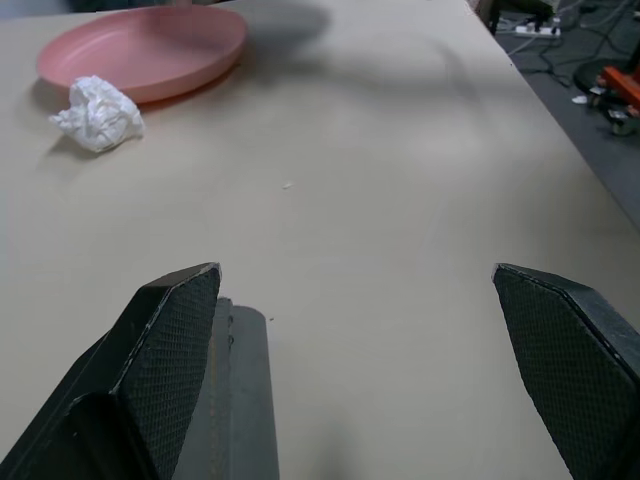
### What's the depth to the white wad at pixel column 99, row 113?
~0.285 m

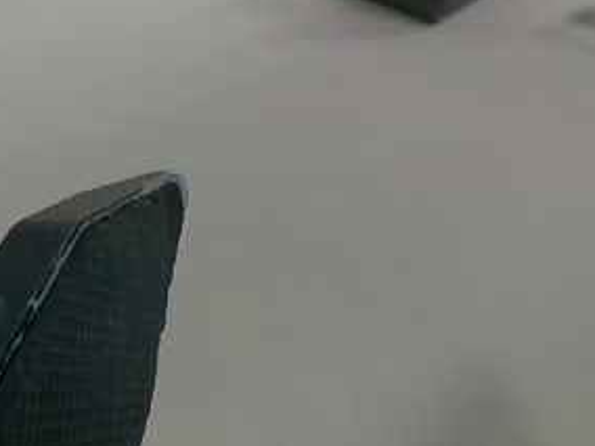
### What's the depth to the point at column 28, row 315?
~0.068 m

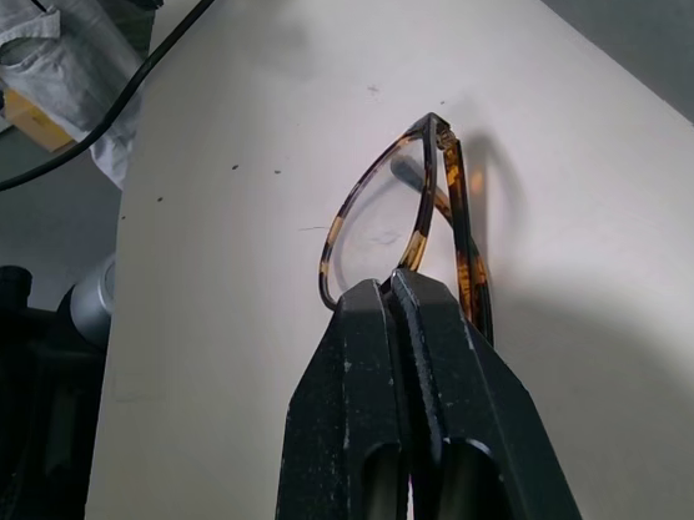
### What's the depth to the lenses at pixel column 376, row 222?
~0.167 m

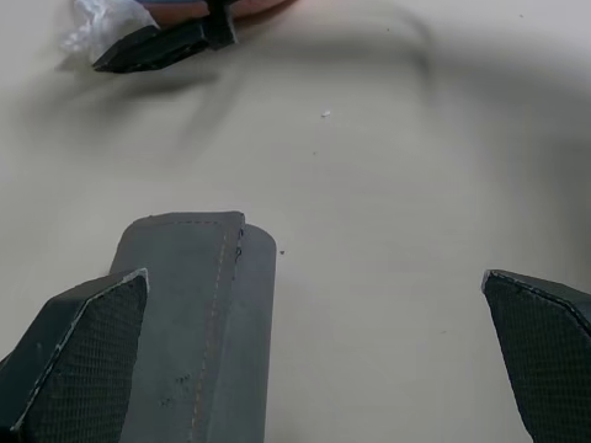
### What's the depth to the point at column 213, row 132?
~0.270 m

